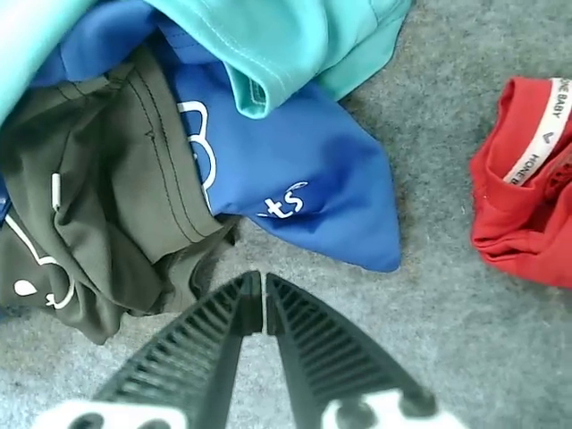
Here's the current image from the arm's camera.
<question>How far is the blue shirt near (304,171) from me, looking through this camera? Reply in plain English.</question>
<answer>It's about 197 millimeters away.</answer>
<question>distance camera the spot at pixel (559,348)
Reply in plain English.</question>
<answer>It's 221 millimeters away.</answer>
<question>how far past the spot at pixel (254,21) is the spot at pixel (58,267), depth-wise
Reply in plain English.</question>
<answer>by 30 millimeters</answer>
<question>Is the spot at pixel (439,17) more remote from the camera than the spot at pixel (211,33)?</question>
<answer>Yes</answer>
<question>If I'm looking through this camera, how far away is the spot at pixel (162,135)? Reply in plain English.</question>
<answer>Roughly 201 millimeters from the viewpoint.</answer>
<question>How far does the spot at pixel (480,398) lie from the point of view of this shot? Reply in plain English.</question>
<answer>Its depth is about 230 millimeters.</answer>
